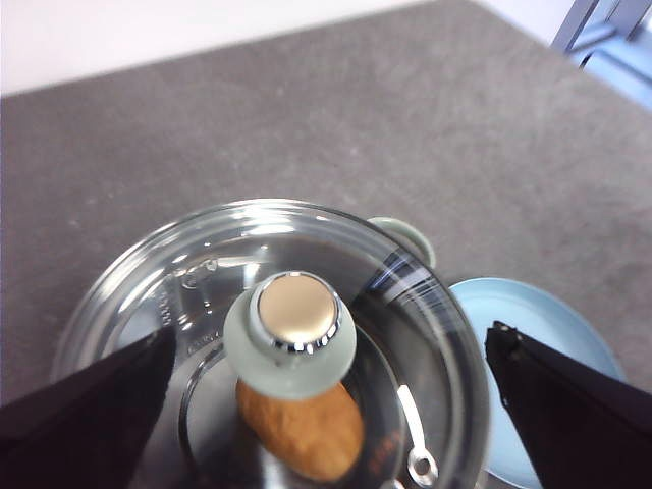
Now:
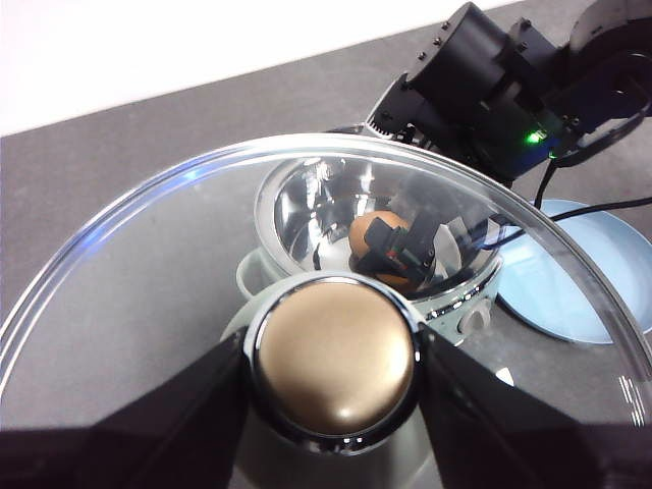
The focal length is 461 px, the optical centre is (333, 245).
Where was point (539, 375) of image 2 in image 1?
out of view
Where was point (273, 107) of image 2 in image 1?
[97, 141]
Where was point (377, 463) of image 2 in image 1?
moved
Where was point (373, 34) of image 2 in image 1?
[233, 36]
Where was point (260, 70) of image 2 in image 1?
[74, 82]
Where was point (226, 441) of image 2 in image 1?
on the gripper
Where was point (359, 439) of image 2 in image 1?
moved
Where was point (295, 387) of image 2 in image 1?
moved
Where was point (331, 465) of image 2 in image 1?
moved
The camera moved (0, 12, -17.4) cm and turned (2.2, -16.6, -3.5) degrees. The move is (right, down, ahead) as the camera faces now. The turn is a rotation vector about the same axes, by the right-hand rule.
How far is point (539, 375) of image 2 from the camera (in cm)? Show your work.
Match in image 1: out of view, so can't triangulate
Depth ≈ 46.6 cm
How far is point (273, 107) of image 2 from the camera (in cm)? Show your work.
Match in image 1: (97, 141)
Lens distortion: small
Without the rotation = (97, 141) rotated by (-2.2, 16.6, 3.5) degrees = (254, 159)
Shift in y = 159 - 107 = 52 px
Pixels from centre = 159 - 245 = -86 px
Depth = (focal length · move down - pixels from centre · move ahead) / shift = (461 · 12 - (-86) · (-17.4)) / 52 = (5532 - 1496.4) / 52 = 4035.6 / 52 = 77.6 cm
